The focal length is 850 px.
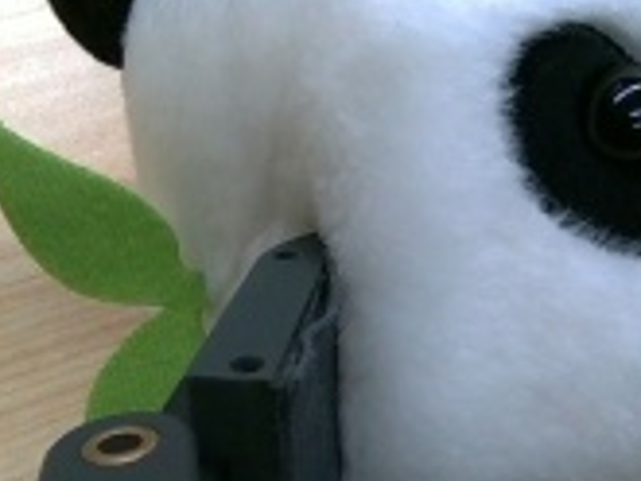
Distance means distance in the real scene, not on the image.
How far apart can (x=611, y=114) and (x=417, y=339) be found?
0.029 m

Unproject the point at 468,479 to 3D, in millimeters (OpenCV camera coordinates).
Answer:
(15, 24, 82)

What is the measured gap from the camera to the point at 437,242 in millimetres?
80

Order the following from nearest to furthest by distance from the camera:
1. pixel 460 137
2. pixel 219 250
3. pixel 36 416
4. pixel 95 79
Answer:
1. pixel 460 137
2. pixel 219 250
3. pixel 36 416
4. pixel 95 79

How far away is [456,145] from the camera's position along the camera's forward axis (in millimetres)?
79

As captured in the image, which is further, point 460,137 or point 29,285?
point 29,285

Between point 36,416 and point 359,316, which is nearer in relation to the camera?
point 359,316

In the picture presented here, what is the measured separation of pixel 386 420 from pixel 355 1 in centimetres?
4.4

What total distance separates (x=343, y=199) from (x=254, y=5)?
2.5 cm

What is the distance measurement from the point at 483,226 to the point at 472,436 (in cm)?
2.1

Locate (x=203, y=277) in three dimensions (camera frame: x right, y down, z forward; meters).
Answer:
(-0.017, 0.006, 0.129)

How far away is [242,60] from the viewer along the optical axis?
98 millimetres

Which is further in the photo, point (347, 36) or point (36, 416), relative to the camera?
point (36, 416)

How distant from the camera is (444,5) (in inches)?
3.38

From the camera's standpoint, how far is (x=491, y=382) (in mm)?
80

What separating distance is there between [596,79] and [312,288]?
0.034 metres

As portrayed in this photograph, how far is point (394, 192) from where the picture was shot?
8.2cm

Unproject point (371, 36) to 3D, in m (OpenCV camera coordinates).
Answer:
(0.005, -0.021, 0.088)

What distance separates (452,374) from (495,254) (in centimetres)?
1.3

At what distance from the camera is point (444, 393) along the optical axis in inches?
3.20

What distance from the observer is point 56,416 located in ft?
0.508

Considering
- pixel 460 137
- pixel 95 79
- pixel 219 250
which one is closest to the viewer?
pixel 460 137

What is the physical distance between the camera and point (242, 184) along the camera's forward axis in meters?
0.107
